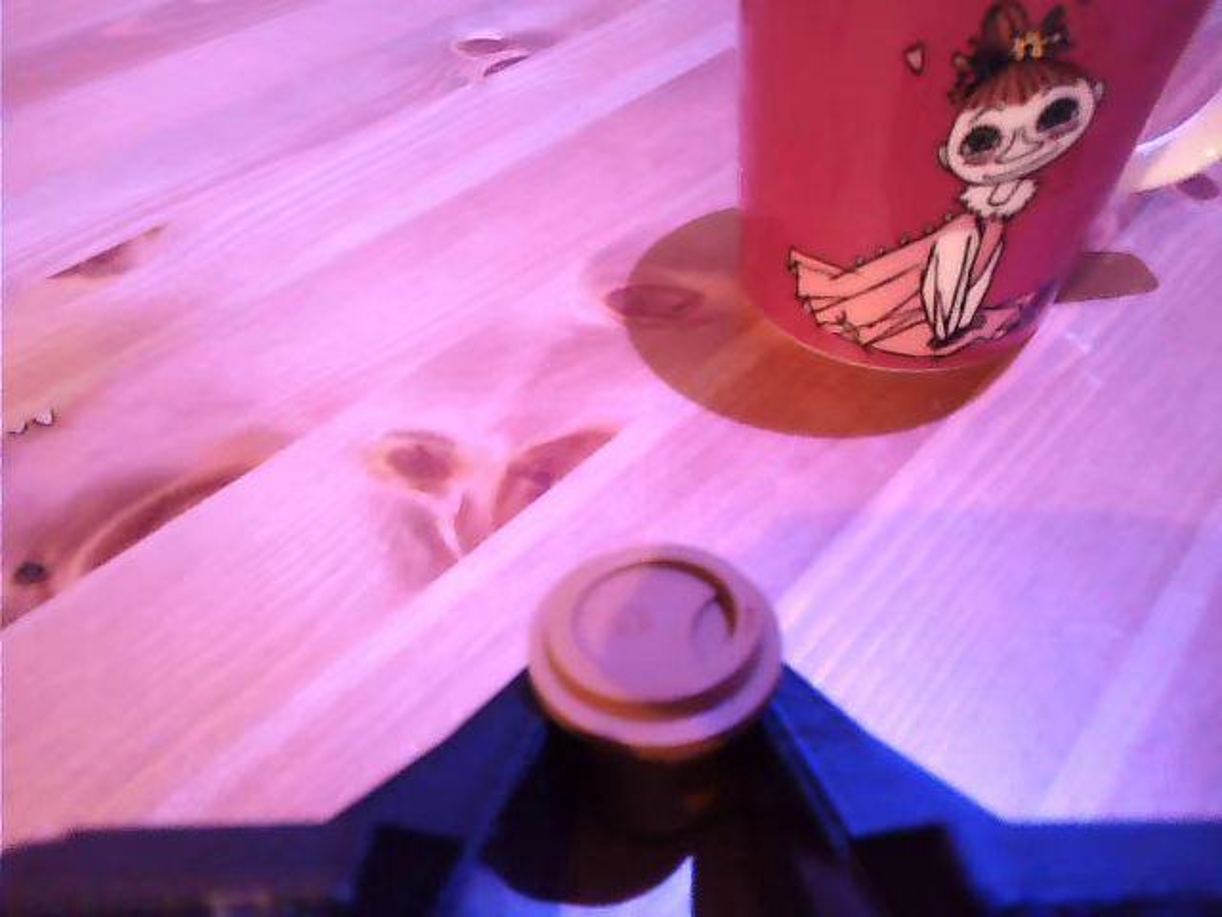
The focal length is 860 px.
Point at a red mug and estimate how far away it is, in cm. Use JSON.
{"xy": [940, 144], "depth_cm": 14.0}
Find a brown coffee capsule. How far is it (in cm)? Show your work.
Position in the image: (655, 640)
Edge pixels: (573, 730), (772, 612)
Apparent size = √((772 - 573)² + (730 - 612)²) = 231 px
Real size ≈ 2.6 cm
Distance = focal length · real size / apparent size = 860 · 2.6 / 231 = 9.7 cm
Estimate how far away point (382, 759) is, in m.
0.128
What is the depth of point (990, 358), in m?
0.182
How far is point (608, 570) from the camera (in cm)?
10.0
